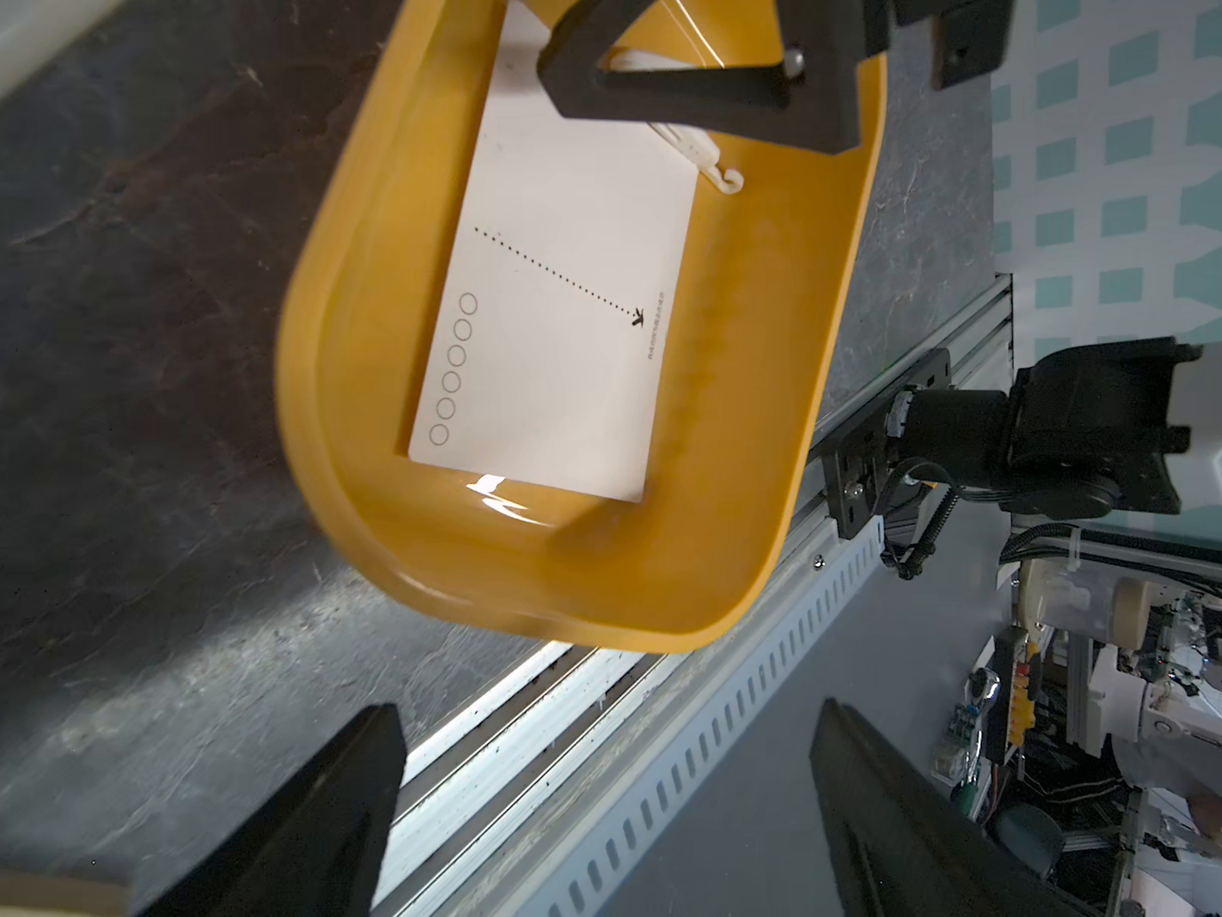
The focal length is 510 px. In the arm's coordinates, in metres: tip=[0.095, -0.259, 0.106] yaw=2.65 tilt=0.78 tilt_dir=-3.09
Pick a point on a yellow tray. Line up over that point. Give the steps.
Yellow tray: pixel (648, 575)
Spot straight below the gripper: (417, 591)
Gap right in the image ~ 0.078 m
Gap up in the image ~ -0.005 m (as if seen from straight overhead; perspective puts the point's pixel above the landing spot)
Image right, in the arm's axes = (cos(yaw), sin(yaw)) = (cos(2.65), sin(2.65)) = (-0.882, 0.472)
Image up, in the arm's axes = (-sin(yaw), cos(yaw)) = (-0.472, -0.882)
Move = gap right * image right + gap up * image up = 0.078 * (-0.882, 0.472) + (-0.005) * (-0.472, -0.882) = (-0.066, 0.041) m
Target = tip + move = (0.095, -0.259) + (-0.066, 0.041) = (0.029, -0.218) m
Distance to move = sqrt((-0.066)**2 + 0.041**2) = 0.078 m
Lined up already (within 0.02 m)? 0.078 >= 0.02, so no
